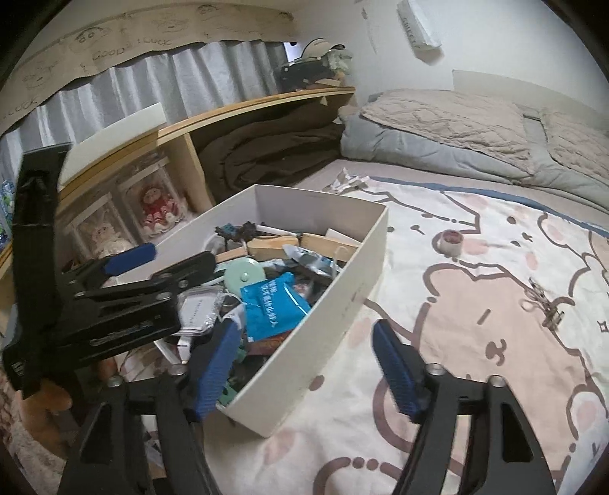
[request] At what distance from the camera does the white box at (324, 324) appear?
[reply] The range from the camera to the white box at (324, 324) is 21.0 centimetres.
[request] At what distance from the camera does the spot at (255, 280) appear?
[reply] The range from the camera to the spot at (255, 280) is 26.9 centimetres.
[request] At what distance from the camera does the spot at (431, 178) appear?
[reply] The range from the camera to the spot at (431, 178) is 64.8 centimetres.
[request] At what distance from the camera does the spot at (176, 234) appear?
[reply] The range from the camera to the spot at (176, 234) is 32.2 centimetres.
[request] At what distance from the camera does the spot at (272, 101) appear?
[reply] The range from the camera to the spot at (272, 101) is 65.3 centimetres.
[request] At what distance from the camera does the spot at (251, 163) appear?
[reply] The range from the camera to the spot at (251, 163) is 56.5 centimetres.
